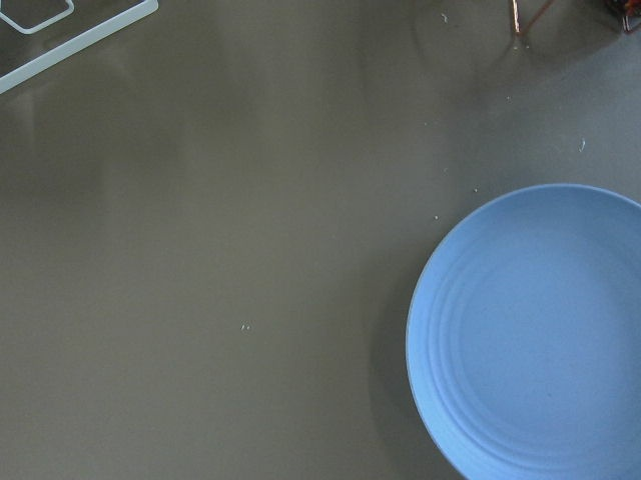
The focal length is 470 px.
Please report the distance between the lens and the plate at (541, 331). Roughly is fine. Reply in plain English. About 35 cm.
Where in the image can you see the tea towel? I can't tell, because I don't see any tea towel.
